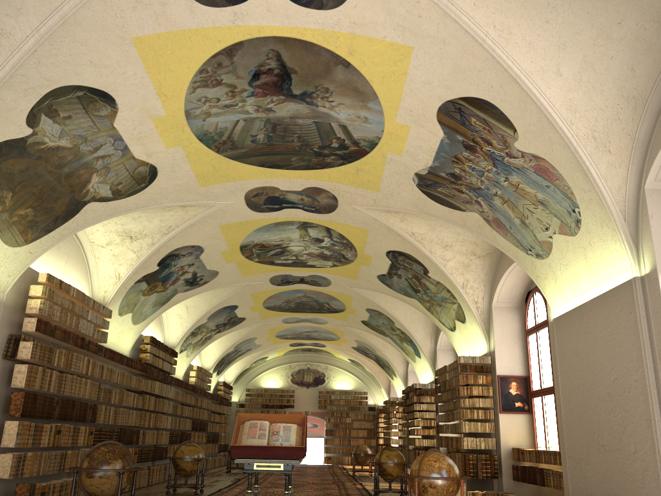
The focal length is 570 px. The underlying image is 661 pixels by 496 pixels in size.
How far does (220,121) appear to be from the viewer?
1111cm

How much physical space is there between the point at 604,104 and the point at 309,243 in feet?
36.2

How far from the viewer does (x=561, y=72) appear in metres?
8.07

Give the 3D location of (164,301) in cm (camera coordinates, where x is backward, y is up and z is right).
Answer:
(-1936, -144, -560)

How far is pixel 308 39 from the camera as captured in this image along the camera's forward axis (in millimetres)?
8897

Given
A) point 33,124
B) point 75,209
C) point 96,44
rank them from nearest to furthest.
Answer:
1. point 96,44
2. point 33,124
3. point 75,209

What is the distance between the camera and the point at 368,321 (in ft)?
87.0

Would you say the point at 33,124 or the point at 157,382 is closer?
the point at 33,124

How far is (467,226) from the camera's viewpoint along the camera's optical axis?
12928mm

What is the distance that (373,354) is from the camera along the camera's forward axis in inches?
1308

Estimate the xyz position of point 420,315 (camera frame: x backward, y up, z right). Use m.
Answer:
(-23.09, -2.26, 3.63)

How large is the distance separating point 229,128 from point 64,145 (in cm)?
305

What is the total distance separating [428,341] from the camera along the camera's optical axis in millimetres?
23662

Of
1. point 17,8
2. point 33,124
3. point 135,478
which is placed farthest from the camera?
point 135,478

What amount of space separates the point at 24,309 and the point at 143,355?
735 cm

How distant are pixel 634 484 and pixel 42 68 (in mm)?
10663

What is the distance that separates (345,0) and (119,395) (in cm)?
1308

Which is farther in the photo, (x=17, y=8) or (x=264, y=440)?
(x=264, y=440)

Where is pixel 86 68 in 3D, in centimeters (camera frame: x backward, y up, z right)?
(-882, 294, -376)

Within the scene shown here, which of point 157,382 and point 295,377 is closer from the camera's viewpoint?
point 157,382

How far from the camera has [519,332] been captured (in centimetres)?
1585

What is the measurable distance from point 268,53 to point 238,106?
1665 millimetres

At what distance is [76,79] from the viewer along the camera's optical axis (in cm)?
894
